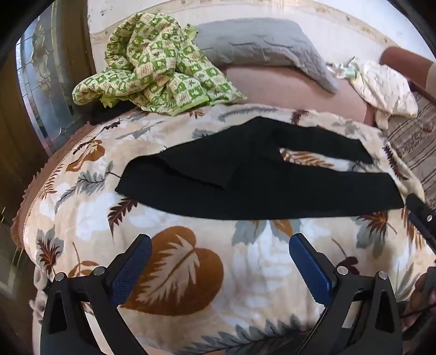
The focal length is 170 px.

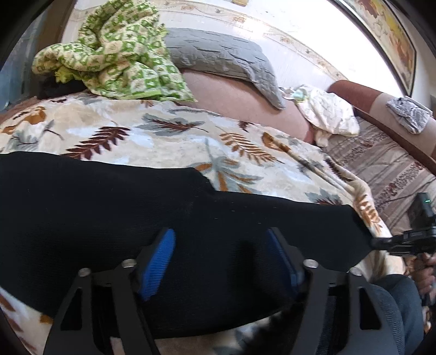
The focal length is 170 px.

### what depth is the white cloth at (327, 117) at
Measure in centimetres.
about 68.6 centimeters

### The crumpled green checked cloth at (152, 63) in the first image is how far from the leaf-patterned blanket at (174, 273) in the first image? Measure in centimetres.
about 55.3 centimeters

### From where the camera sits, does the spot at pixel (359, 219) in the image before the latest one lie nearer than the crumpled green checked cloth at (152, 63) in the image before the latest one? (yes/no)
yes

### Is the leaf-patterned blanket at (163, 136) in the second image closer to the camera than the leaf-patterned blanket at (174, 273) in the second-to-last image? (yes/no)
no

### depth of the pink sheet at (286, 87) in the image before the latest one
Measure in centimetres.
about 53.9 centimeters

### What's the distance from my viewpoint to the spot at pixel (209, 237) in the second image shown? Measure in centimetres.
about 12.6 centimeters

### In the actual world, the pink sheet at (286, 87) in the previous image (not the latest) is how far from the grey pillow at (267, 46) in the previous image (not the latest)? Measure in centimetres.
about 18.1 centimeters

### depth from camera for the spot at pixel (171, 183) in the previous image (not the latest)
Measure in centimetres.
about 27.8 centimeters

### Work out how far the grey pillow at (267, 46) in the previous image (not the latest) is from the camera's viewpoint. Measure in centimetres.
about 42.5 centimeters

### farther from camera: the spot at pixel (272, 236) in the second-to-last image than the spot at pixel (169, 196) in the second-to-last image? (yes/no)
no

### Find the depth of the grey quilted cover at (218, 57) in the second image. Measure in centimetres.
about 53.7 centimeters

